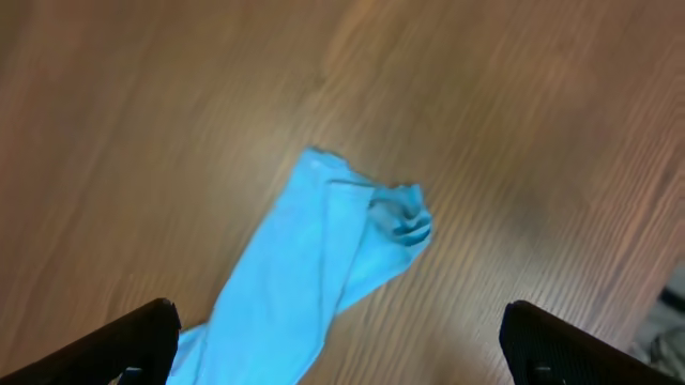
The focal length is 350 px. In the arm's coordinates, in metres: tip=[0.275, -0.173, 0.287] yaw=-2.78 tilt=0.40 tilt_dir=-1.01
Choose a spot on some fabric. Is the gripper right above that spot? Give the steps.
Fabric: pixel (340, 235)
Where the gripper would land: (362, 215)
Offset right in the picture ≈ -0.023 m
Offset up in the picture ≈ -0.022 m
Picture right, in the arm's axes = (cos(yaw), sin(yaw)) = (cos(-2.78), sin(-2.78)) = (-0.935, -0.354)
Picture up, in the arm's axes = (-sin(yaw), cos(yaw)) = (0.354, -0.935)
Move = offset right × picture right + offset up × picture up = -0.023 × (-0.935, -0.354) + (-0.022) × (0.354, -0.935) = (0.014, 0.029) m
Goal = tip + move = (0.275, -0.173) + (0.014, 0.029) = (0.289, -0.144) m
Distance to move = √(0.014² + 0.029²) = 0.032 m
Lined up (within 0.02 m)? 0.032 ≥ 0.02, so no
